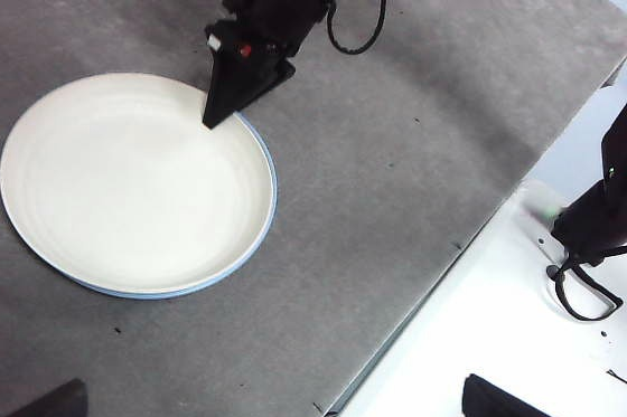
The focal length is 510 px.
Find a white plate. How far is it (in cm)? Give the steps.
Position in the image: (146, 204)
Endpoints: (24, 115), (250, 255)
Apparent span = sqrt((250 - 24)^2 + (255 - 115)^2) = 266 px
Real span ≈ 21.9 cm
Depth = focal length * real span / apparent span = 510 * 21.9 / 266 = 42.0 cm
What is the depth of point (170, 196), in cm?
43.2
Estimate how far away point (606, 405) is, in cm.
43.9
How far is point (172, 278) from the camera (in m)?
0.397
